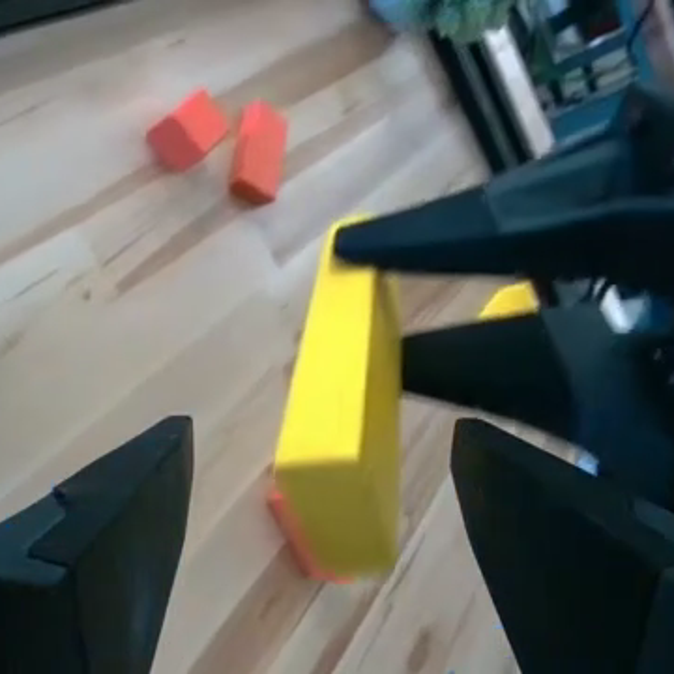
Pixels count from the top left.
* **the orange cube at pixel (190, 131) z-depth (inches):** 13
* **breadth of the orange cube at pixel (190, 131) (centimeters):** 3
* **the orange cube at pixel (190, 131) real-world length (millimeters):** 44
